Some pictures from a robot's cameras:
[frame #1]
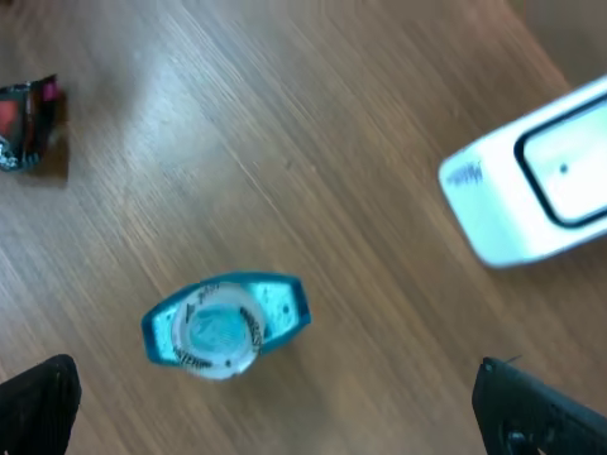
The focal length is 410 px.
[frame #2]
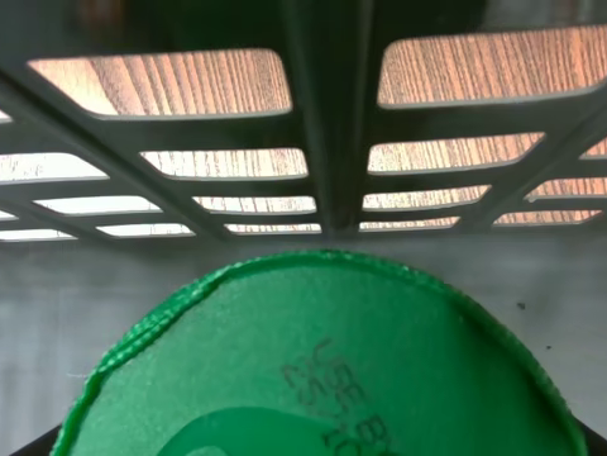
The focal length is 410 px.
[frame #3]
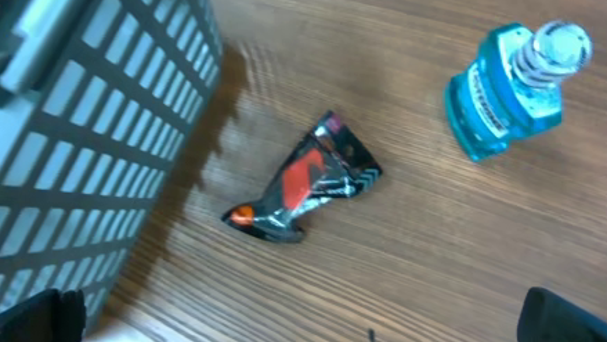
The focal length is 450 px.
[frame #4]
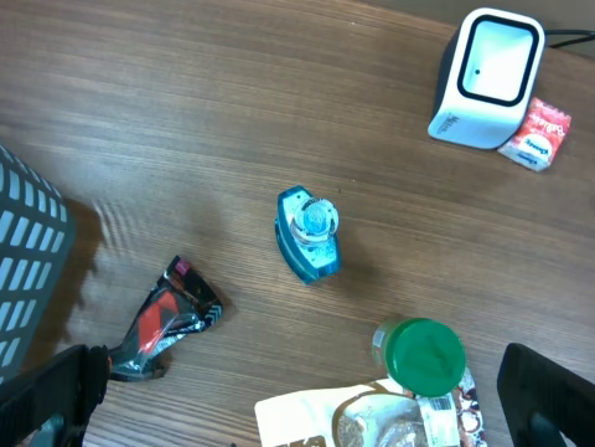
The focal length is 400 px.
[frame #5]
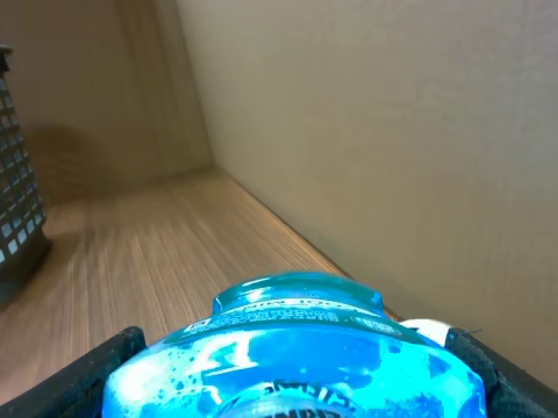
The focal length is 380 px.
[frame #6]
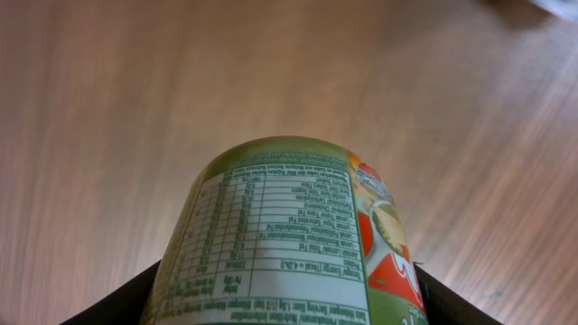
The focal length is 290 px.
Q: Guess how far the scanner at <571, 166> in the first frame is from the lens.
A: Close to 27.6 cm.
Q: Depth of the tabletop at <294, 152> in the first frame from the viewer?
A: The tabletop at <294, 152> in the first frame sits about 33.0 cm away.
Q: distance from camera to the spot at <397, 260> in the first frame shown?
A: About 32.7 cm.
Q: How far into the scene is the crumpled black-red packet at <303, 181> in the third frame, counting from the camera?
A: It's 39.3 cm away.
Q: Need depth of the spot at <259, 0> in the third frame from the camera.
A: Estimated at 45.2 cm.
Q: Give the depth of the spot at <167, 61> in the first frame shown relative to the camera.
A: Estimated at 32.9 cm.
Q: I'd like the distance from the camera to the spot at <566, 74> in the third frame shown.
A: 25.0 cm from the camera.
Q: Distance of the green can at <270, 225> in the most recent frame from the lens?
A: Close to 6.3 cm.
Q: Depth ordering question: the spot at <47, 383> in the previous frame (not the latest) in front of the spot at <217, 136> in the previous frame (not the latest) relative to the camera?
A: Yes.
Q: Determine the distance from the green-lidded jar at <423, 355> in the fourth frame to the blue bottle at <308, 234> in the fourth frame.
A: roughly 16.8 cm
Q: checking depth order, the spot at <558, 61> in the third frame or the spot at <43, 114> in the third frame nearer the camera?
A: That's the spot at <43, 114> in the third frame.
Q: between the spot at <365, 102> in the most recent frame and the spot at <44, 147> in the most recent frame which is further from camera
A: The spot at <44, 147> in the most recent frame lies farther out.
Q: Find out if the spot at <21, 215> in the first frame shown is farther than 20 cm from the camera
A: Yes.
